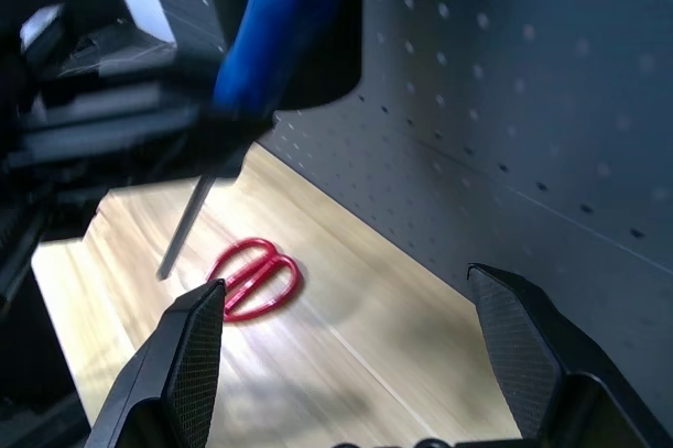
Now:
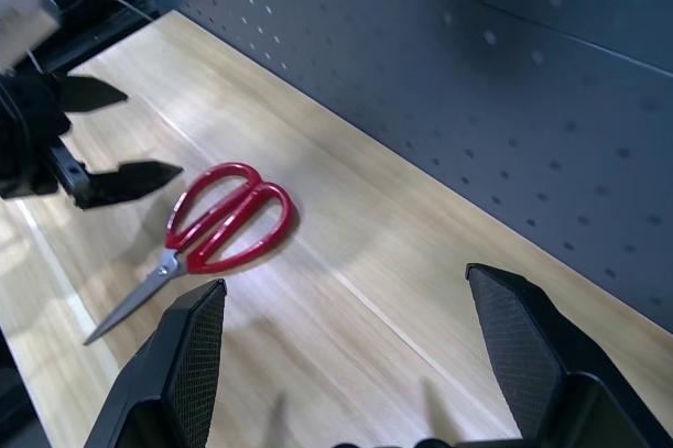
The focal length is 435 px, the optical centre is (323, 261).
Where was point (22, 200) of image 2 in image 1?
[89, 259]
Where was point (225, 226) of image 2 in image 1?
[246, 286]
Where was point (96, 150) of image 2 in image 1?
[149, 222]
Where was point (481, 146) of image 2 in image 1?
[440, 236]
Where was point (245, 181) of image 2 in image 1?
[264, 252]
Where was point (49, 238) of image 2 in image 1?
[107, 290]
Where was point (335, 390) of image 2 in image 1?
[323, 417]
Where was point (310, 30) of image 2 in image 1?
[320, 144]
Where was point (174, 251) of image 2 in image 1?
hidden
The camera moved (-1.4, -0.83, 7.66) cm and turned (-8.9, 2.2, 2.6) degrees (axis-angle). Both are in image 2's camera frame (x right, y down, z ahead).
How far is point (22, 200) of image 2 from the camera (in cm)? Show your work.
Same point in image 1: (89, 259)
Lens distortion: small
Corrected for the turn = (89, 259) rotated by (8.9, -2.2, -2.6) degrees = (63, 201)
Shift in x = 63 − 22 = 41 px
Pixels from centre = 63 − 323 = -260 px
Depth = (focal length × move right − pixels from centre × move ahead) ÷ shift = (435 × (-1.4) − (-260) × 7.66) ÷ 41 = (-609 − (-1991.6)) ÷ 41 = 1382.6 ÷ 41 = 33.7 cm
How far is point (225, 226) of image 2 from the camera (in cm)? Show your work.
Same point in image 1: (246, 286)
Lens distortion: small
Corrected for the turn = (246, 286) rotated by (8.9, -2.2, -2.6) degrees = (228, 222)
Shift in y = 222 − 226 = -4 px, too small to triangulate
Depth by eye ≈ 27.9 cm
